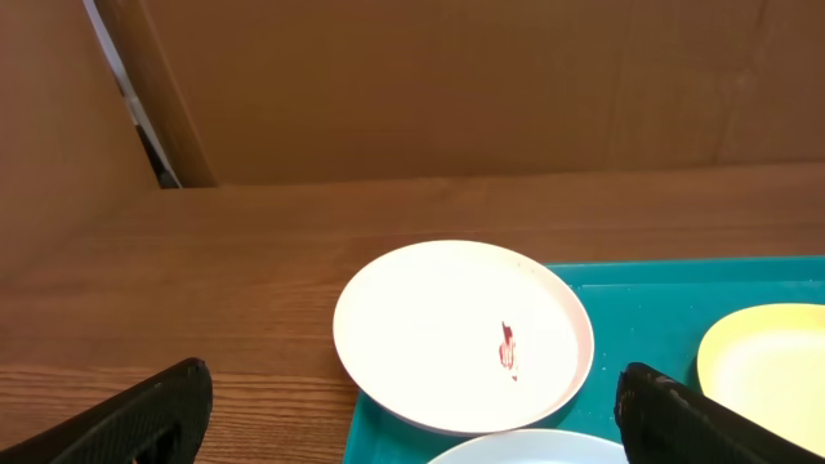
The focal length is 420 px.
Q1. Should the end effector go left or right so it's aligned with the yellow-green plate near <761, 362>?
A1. right

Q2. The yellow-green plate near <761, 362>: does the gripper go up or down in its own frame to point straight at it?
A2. down

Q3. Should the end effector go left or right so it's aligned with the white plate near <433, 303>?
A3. right

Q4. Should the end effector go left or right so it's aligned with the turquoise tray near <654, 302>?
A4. right

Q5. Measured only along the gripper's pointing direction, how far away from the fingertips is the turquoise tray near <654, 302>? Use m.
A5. approx. 0.213 m

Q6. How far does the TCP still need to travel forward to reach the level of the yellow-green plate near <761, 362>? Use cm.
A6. approx. 14.2 cm

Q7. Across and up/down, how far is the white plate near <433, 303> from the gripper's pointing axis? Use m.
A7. right 0.016 m, down 0.130 m

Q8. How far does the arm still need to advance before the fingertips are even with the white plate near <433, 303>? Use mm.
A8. approx. 212 mm

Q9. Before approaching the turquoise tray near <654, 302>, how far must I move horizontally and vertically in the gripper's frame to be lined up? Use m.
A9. right 0.198 m, down 0.130 m

